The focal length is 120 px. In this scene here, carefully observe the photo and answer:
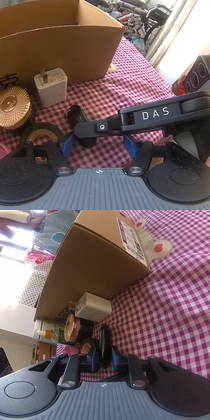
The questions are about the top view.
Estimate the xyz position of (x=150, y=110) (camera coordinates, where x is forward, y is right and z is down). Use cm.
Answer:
(8.4, 3.3, 0.4)

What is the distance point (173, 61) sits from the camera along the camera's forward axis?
91.3 centimetres

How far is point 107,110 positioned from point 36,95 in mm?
120

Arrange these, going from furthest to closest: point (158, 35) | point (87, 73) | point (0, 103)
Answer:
1. point (158, 35)
2. point (87, 73)
3. point (0, 103)

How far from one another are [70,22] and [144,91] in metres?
0.270

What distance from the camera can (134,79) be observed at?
255mm

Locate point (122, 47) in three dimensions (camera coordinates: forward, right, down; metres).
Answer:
(0.333, 0.054, -0.172)

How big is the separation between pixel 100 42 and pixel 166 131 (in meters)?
0.139

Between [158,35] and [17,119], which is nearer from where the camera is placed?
[17,119]

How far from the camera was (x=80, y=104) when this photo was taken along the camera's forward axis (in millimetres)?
192

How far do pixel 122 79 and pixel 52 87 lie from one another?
14.7 cm

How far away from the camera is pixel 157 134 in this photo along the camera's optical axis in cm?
20.4

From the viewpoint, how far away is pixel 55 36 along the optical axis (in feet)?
0.365

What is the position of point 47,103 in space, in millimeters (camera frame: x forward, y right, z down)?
(165, -85, -2)

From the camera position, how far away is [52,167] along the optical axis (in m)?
0.061

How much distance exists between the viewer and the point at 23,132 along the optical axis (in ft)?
0.420

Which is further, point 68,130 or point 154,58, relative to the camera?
point 154,58

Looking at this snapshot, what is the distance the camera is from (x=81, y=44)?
0.459ft

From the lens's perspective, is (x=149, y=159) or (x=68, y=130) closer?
(x=149, y=159)

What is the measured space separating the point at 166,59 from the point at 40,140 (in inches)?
45.45

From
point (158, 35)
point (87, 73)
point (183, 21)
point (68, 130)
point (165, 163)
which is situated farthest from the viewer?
point (158, 35)

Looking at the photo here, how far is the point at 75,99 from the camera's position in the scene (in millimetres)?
194

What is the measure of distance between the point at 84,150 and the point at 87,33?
0.153 m
